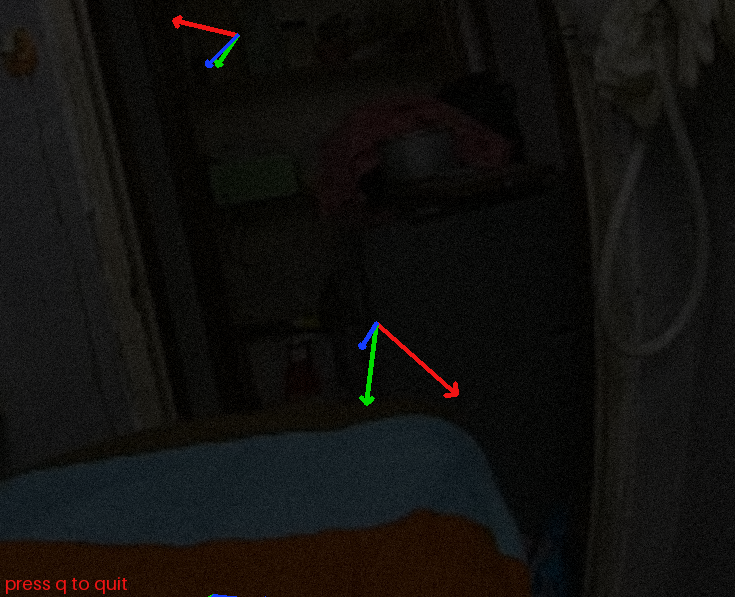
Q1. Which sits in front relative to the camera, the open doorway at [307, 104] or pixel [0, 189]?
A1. Should be pixel [0, 189].

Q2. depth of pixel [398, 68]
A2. Maybe 7 feet.

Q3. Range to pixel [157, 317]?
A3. Depth: 3 feet.

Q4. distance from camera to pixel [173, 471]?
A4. 2 feet, roughly.

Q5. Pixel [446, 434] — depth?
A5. Around 2 feet.

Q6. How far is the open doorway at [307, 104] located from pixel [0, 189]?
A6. About 5 feet apart.

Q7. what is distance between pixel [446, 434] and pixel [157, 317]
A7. Best guess: 2 feet.

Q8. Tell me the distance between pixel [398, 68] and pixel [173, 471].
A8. It's about 6 feet.

